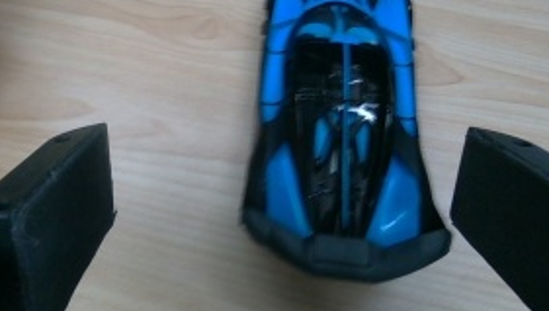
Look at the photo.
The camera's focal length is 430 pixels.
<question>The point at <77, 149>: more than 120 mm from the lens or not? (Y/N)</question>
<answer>N.</answer>
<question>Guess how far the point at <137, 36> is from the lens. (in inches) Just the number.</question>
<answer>8.0</answer>
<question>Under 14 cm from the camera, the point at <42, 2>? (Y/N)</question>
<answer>N.</answer>
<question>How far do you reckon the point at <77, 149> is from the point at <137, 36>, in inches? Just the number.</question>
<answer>5.6</answer>
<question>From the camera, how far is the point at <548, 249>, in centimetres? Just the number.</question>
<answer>7.7</answer>
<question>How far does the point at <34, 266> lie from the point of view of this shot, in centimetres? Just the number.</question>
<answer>6.4</answer>
